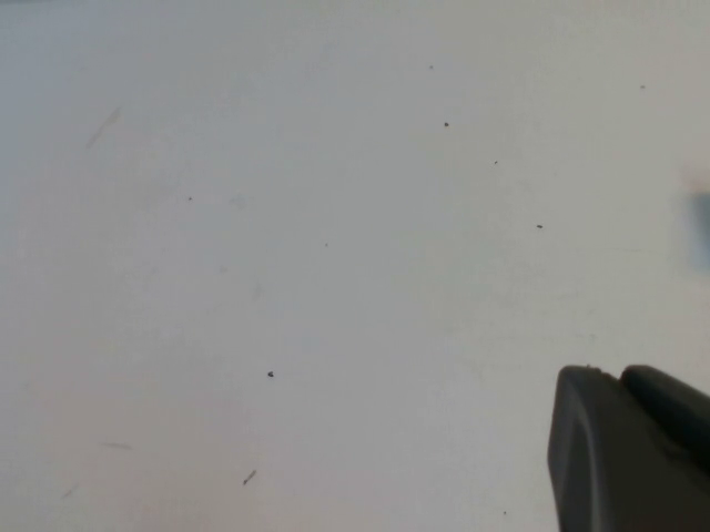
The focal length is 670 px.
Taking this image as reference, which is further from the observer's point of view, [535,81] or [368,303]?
[535,81]

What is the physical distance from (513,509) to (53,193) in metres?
0.340

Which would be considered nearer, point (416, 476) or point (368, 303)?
point (416, 476)

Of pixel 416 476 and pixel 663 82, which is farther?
pixel 663 82

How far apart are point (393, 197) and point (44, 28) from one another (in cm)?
44.5

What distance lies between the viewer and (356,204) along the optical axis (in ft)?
1.286

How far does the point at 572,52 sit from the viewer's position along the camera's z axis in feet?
1.700

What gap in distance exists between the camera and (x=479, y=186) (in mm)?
394

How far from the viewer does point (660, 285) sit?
31.8 cm

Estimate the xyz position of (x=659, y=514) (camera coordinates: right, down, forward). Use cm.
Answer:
(3.2, 2.5, 7.0)

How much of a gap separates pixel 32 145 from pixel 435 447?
1.231 feet

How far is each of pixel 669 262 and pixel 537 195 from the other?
0.082 m

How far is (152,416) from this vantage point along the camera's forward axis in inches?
11.32

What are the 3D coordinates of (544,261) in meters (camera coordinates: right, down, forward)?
(0.098, -0.007, 0.339)

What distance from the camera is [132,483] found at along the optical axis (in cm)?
26.3

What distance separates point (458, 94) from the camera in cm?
48.3

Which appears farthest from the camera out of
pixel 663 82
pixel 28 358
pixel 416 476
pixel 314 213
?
pixel 663 82

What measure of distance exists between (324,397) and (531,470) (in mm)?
89

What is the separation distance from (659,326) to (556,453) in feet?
0.694

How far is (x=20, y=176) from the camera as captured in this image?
0.450 metres

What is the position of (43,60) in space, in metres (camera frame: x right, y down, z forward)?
(-0.269, -0.188, 0.592)

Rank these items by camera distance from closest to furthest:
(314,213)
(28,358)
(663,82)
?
(28,358)
(314,213)
(663,82)

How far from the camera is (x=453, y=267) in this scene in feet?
1.123
